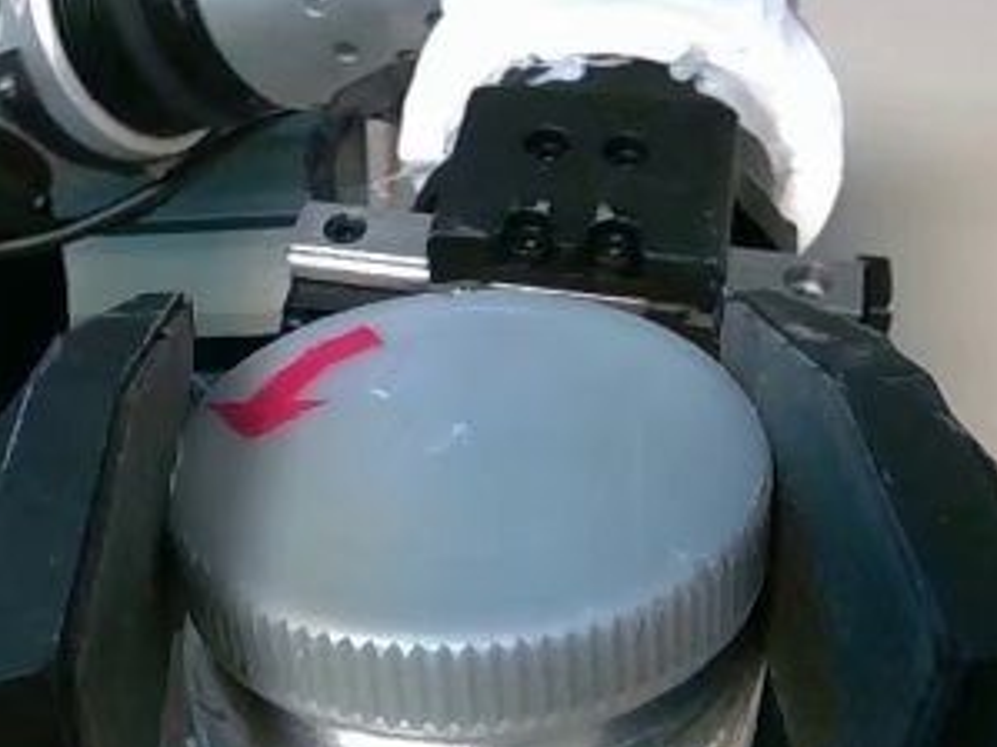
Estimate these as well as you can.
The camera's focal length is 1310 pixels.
Prompt: For a person standing opposite the camera and facing it, which side of the red arrow is the round grey cap @ [471, 511] on from their point of view, left or right?
Response: left

Prompt: When swapping the red arrow and the round grey cap @ [471, 511], which object travels toward the left of the frame: the red arrow or the round grey cap @ [471, 511]?
Response: the round grey cap

